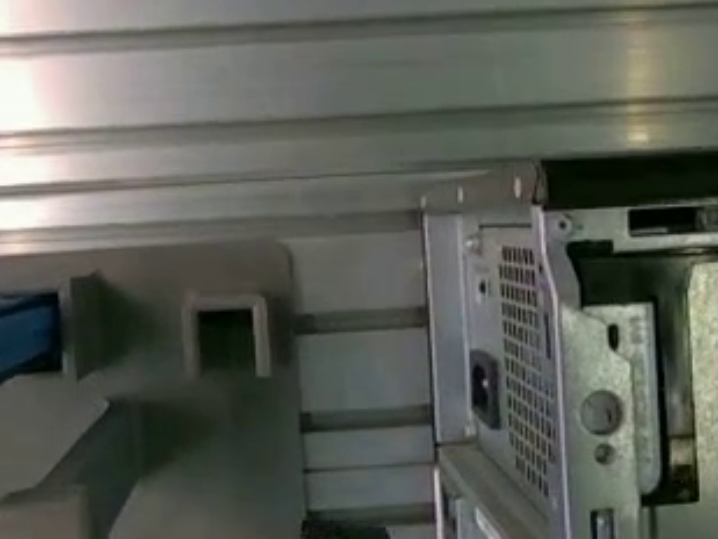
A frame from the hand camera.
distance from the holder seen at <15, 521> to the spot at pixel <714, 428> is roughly 171 mm
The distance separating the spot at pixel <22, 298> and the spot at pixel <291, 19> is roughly 156 mm.
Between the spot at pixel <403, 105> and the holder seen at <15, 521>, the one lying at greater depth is the spot at pixel <403, 105>.
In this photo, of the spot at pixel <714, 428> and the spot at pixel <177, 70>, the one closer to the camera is the spot at pixel <714, 428>.
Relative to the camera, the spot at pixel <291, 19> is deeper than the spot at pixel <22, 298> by 64 mm.
